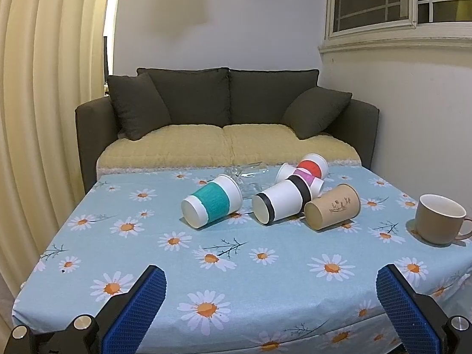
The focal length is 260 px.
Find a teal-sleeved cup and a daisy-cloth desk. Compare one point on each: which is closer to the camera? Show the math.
Teal-sleeved cup: at (212, 207), depth ~ 43.2 cm
Daisy-cloth desk: at (229, 293), depth ~ 30.9 cm
Compare the depths: 30.9 < 43.2
Answer: daisy-cloth desk
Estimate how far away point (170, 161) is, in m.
0.976
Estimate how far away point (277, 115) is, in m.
1.490
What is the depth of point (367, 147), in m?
1.175
